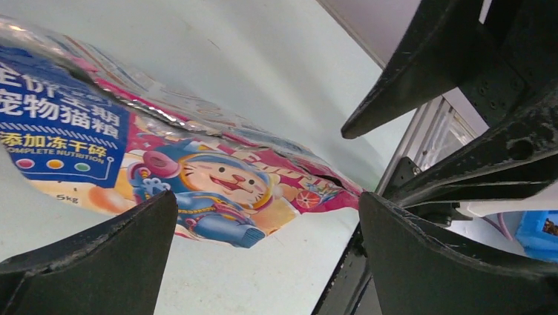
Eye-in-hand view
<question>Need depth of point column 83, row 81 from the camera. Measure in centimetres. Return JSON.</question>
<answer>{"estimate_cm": 14.1}</answer>
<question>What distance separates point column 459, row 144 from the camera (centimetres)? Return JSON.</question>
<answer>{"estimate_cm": 74.3}</answer>
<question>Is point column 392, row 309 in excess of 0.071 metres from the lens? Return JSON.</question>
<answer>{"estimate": true}</answer>
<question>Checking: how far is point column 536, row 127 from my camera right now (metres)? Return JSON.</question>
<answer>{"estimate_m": 0.120}</answer>
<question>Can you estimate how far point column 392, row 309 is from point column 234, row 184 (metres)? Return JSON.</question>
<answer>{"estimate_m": 0.182}</answer>
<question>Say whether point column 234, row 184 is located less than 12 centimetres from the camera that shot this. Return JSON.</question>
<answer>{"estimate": false}</answer>
